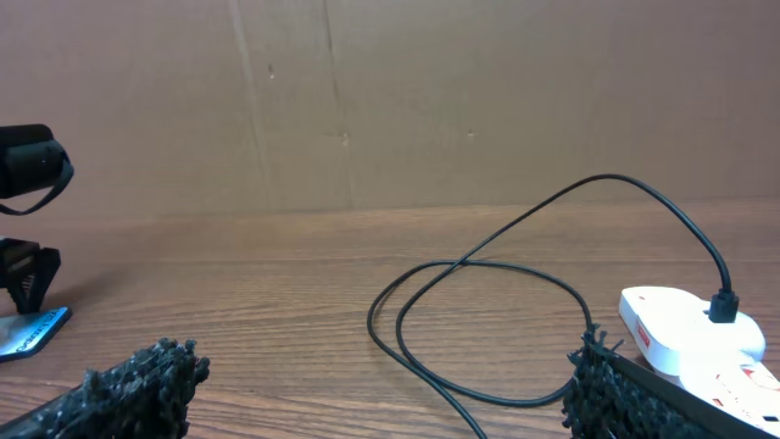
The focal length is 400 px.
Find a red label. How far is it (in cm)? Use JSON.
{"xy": [640, 328], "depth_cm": 29.7}
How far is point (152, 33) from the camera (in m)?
0.600
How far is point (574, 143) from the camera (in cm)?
57.2
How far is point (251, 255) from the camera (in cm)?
55.7
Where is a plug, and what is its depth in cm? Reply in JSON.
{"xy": [724, 304], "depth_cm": 26.5}
